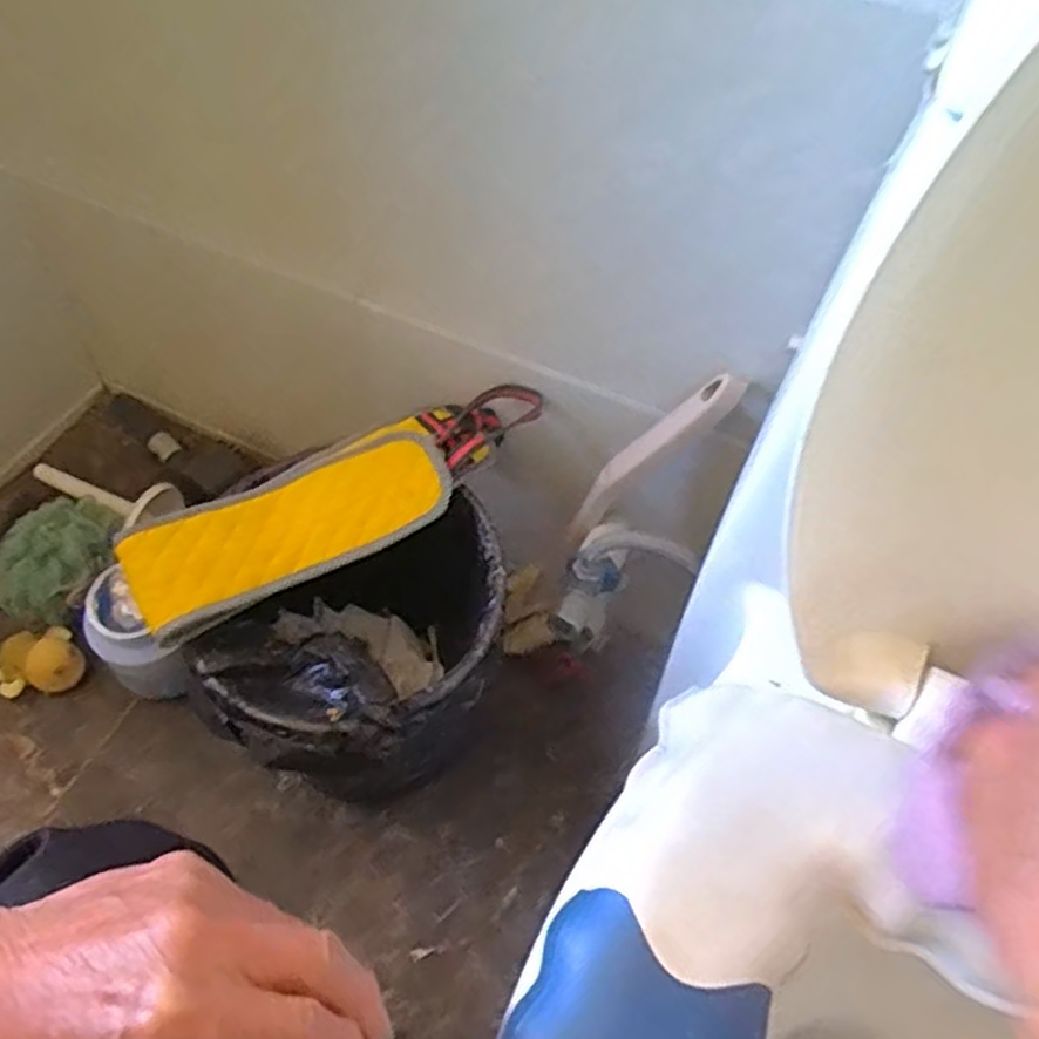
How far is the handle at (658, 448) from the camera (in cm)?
64.8
